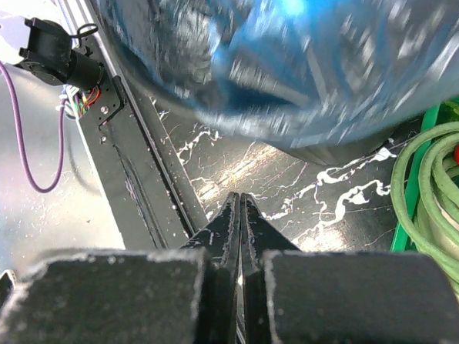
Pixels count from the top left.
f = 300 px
Lining my fingers up with the green tray @ (x=439, y=115) takes a sideways move of 21 cm right.
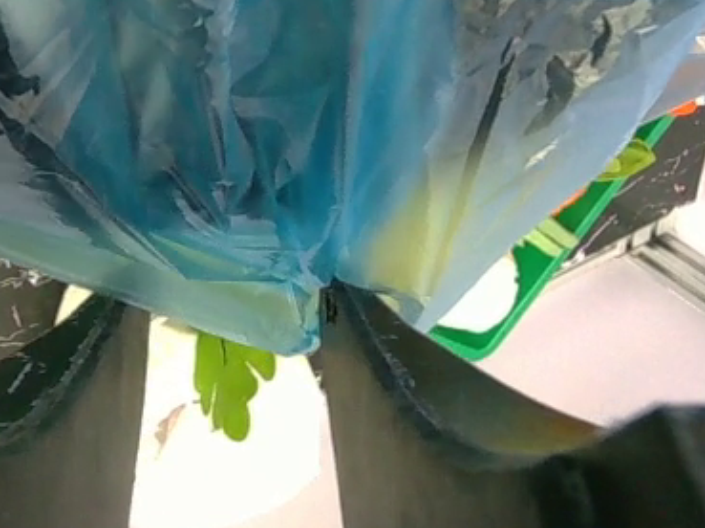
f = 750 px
Lining my fingers up with the green tray @ (x=537, y=268) takes a sideways move of 20 cm right.
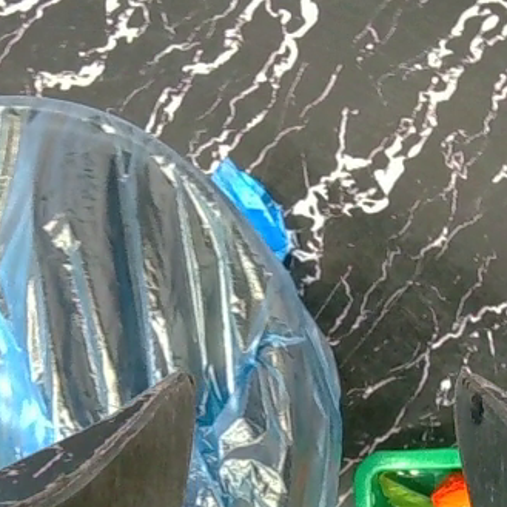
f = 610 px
Lining my fingers up with the trash bag @ (x=39, y=262) takes a sideways move of 10 cm left.
